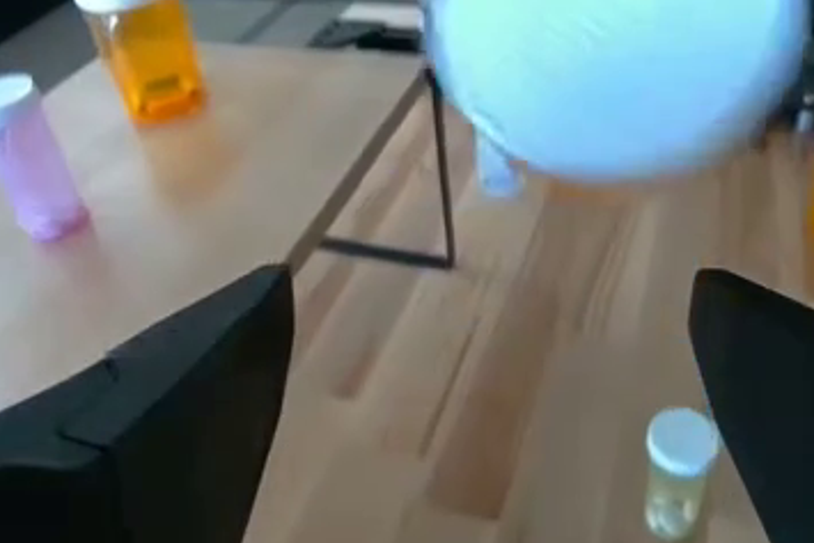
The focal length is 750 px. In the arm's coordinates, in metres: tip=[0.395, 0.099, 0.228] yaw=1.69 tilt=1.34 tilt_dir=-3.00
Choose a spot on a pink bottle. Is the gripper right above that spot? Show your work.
Pink bottle: at (1, 104)
Spot straight below the gripper: (509, 305)
Offset right in the picture ≈ -0.172 m
Offset up in the picture ≈ 0.153 m
Picture right, in the arm's axes = (cos(yaw), sin(yaw)) = (cos(1.69), sin(1.69)) = (-0.119, 0.993)
Picture up, in the arm's axes = (-sin(yaw), cos(yaw)) = (-0.993, -0.119)
Move = offset right × picture right + offset up × picture up = -0.172 × (-0.119, 0.993) + 0.153 × (-0.993, -0.119) = (-0.131, -0.189) m
New position = tip + move = (0.395, 0.099) + (-0.131, -0.189) = (0.264, -0.090) m
Length of the move = √((-0.131)² + (-0.189)²) = 0.230 m
Lined up (within 0.02 m)? 0.230 ≥ 0.02, so no
